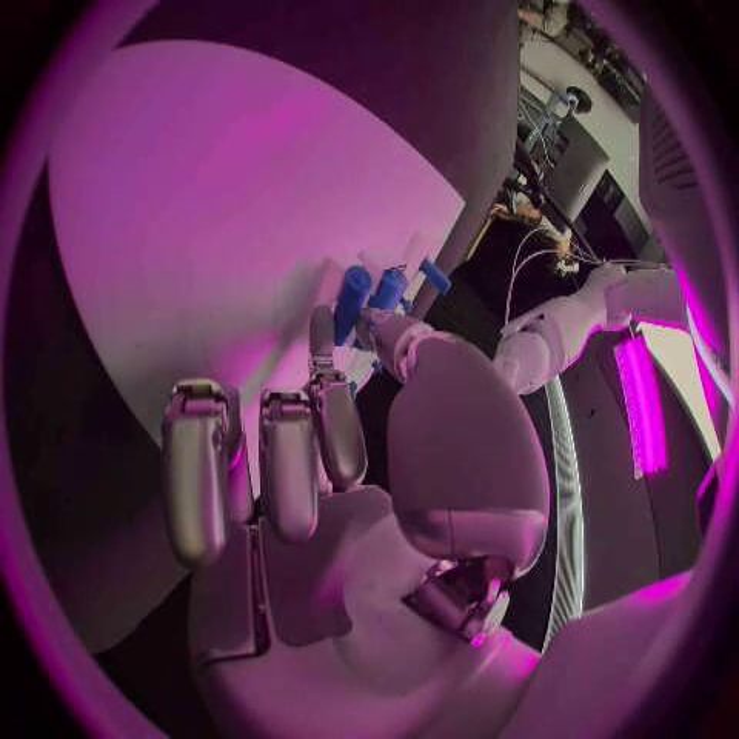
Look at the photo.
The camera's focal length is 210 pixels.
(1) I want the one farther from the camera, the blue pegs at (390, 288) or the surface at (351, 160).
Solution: The blue pegs at (390, 288)
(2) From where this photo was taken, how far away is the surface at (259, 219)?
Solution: 6cm
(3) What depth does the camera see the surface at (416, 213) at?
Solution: 16cm
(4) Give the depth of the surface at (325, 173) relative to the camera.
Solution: 7cm
